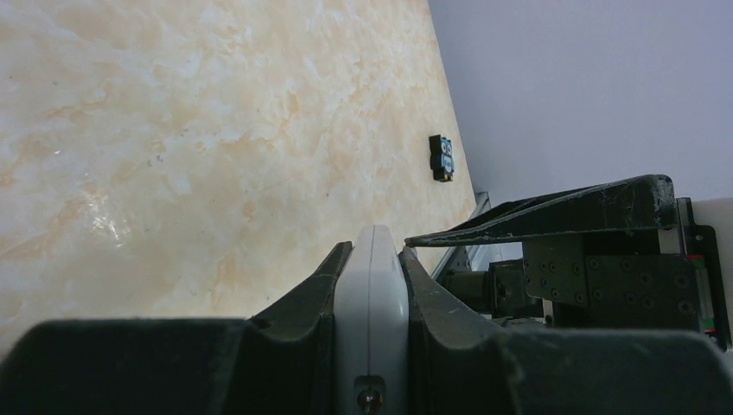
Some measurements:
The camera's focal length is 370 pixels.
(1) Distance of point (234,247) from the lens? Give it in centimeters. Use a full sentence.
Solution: Measured from the camera, point (234,247) is 27.2 cm away.
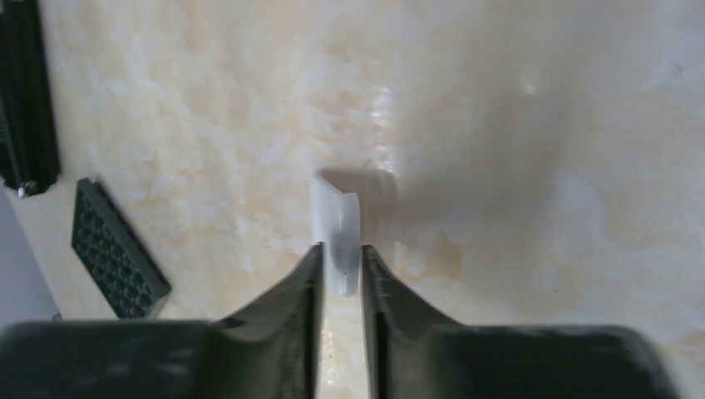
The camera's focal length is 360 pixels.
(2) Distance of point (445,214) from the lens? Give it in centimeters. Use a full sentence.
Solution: Measured from the camera, point (445,214) is 13.8 cm away.
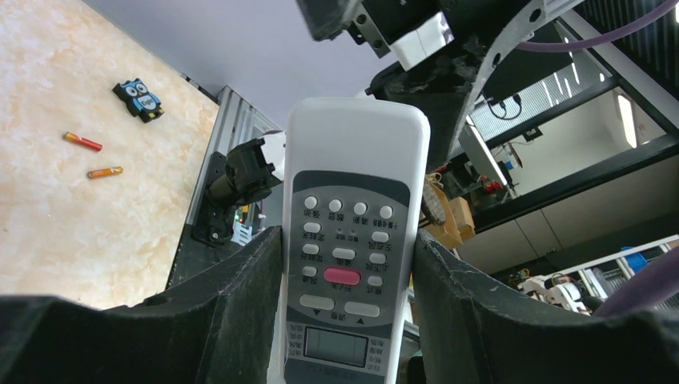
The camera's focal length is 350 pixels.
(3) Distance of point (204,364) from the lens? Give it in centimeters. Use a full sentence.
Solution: Measured from the camera, point (204,364) is 6.6 cm away.
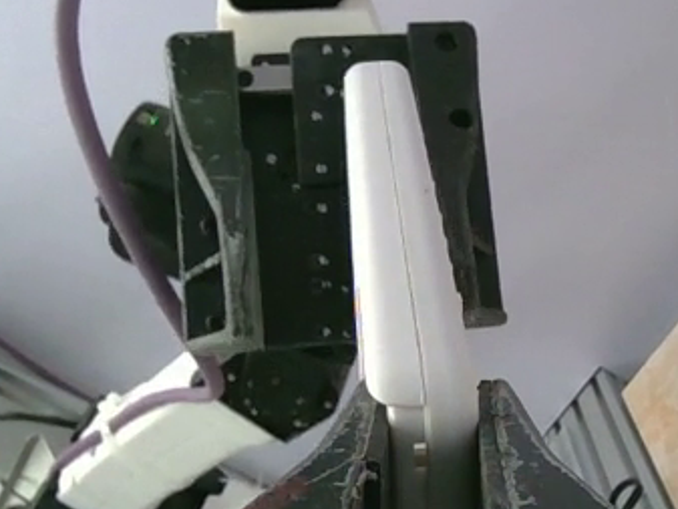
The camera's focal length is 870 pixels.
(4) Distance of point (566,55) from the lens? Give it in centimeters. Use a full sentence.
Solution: Measured from the camera, point (566,55) is 71.7 cm away.
